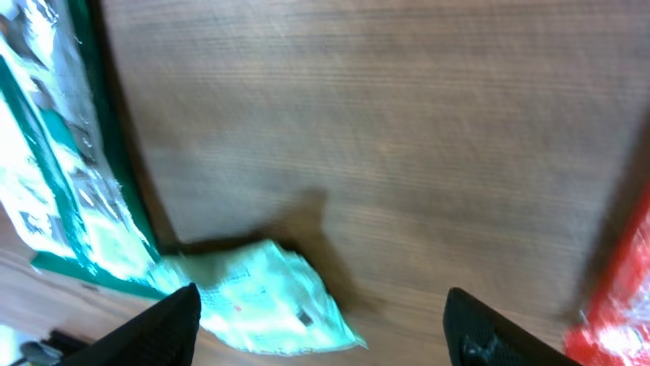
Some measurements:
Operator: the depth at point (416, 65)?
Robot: Estimated at 0.110 metres.
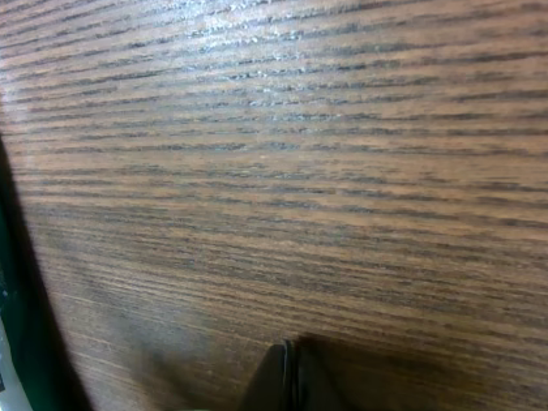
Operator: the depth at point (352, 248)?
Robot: Estimated at 0.080 metres.
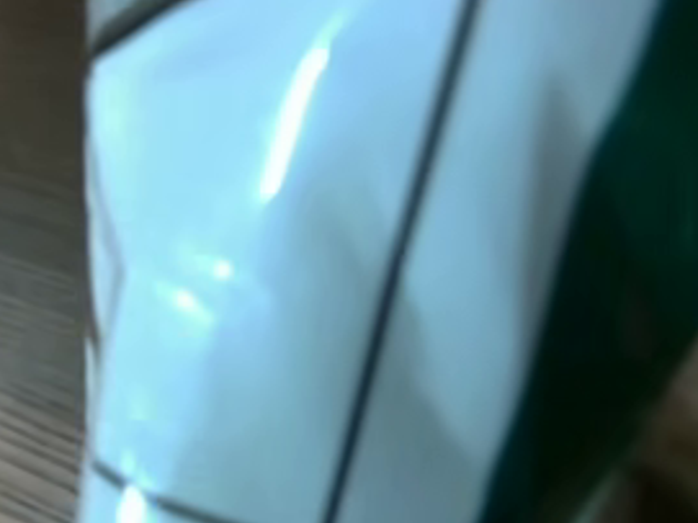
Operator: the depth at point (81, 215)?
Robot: Estimated at 0.229 metres.
